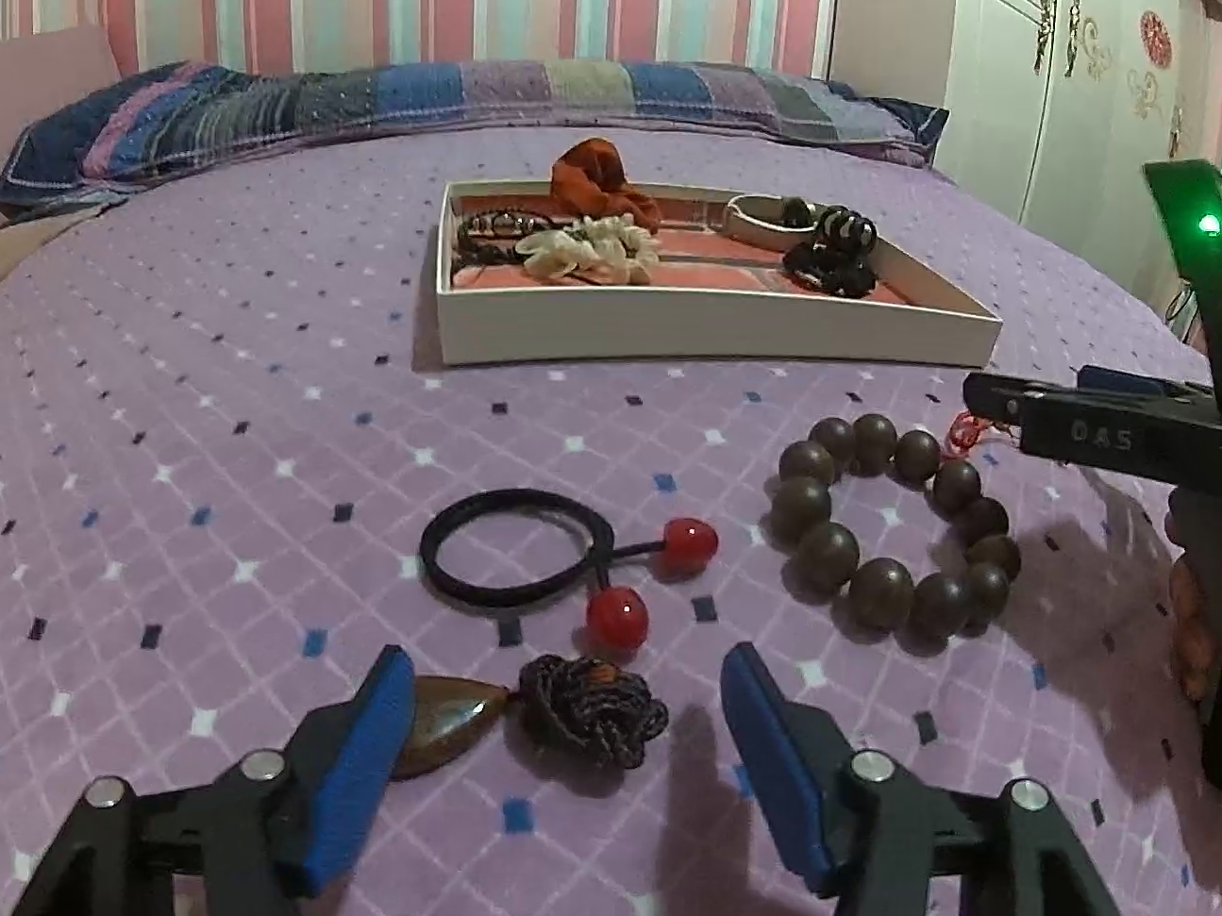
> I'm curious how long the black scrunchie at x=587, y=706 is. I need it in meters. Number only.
0.032
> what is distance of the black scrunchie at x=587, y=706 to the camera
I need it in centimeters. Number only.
11.5
